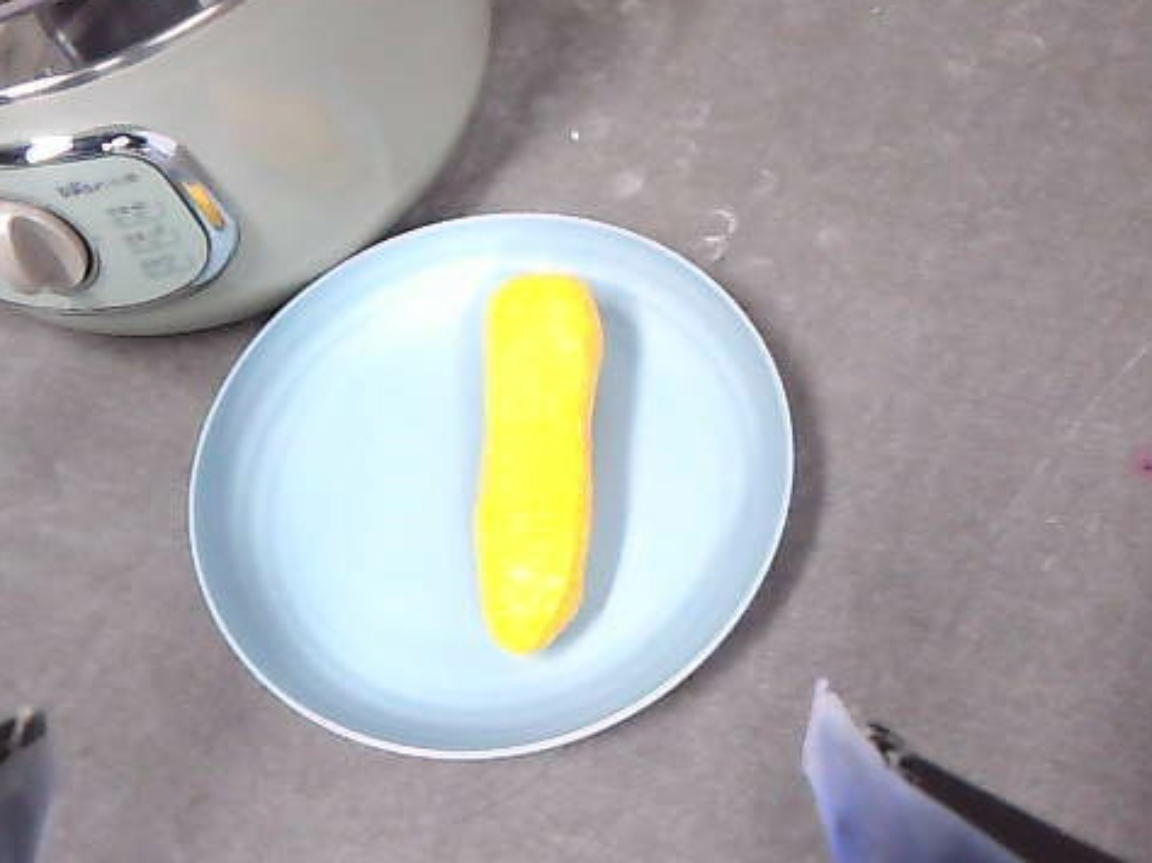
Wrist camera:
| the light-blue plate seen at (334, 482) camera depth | 39.1 cm |
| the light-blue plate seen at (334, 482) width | 19.9 cm |
